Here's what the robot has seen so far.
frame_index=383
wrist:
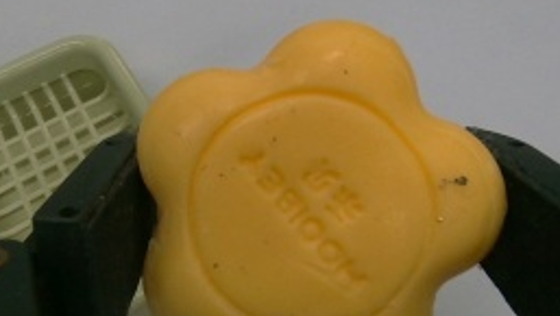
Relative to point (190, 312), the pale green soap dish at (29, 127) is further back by 4.9 inches.
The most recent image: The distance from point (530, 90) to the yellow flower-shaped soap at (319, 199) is 7.7 inches.
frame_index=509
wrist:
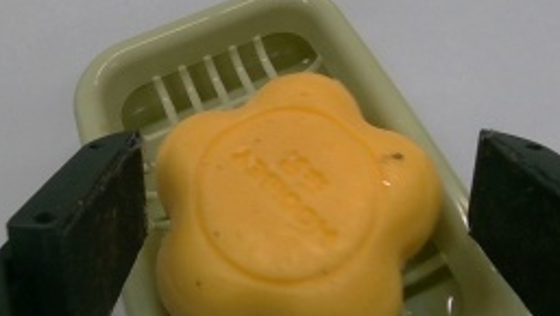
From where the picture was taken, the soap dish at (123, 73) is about 5.6 inches away.
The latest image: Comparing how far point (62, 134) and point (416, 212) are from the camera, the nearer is point (416, 212).
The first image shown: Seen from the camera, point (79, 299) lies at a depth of 2.7 inches.
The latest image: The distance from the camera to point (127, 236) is 3.3 inches.
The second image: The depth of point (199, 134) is 4.1 inches.
